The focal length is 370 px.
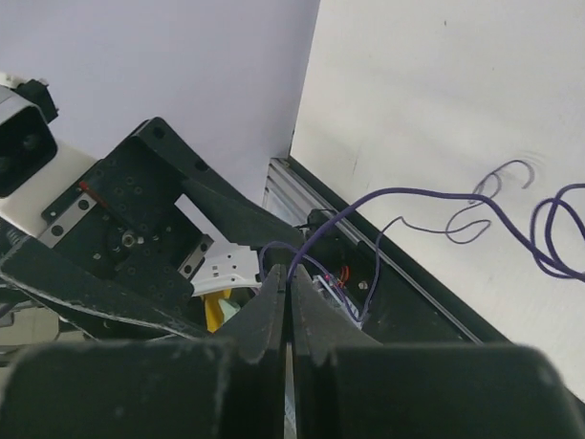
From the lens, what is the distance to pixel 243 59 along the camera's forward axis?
705 millimetres

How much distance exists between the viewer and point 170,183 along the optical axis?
0.24 meters

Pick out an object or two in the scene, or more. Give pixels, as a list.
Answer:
- thin dark purple cable (435, 194)

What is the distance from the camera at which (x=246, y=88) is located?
735 mm

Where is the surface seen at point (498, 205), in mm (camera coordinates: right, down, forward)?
(211, -15, 379)

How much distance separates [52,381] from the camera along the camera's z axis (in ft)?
0.10

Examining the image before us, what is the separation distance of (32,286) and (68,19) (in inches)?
21.73

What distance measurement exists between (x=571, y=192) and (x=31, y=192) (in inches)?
15.83

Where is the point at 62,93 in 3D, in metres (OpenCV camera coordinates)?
(-0.372, -0.204, 0.600)

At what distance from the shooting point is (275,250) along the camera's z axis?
1.750 ft

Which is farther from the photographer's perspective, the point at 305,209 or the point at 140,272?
the point at 305,209

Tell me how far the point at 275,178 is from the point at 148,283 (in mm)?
613

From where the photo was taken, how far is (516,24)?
354 millimetres

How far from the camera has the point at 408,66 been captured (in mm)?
475

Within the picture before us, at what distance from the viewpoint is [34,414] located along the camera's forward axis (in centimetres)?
3.0

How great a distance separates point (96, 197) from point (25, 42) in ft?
1.65

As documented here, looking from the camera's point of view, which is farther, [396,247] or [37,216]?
[396,247]
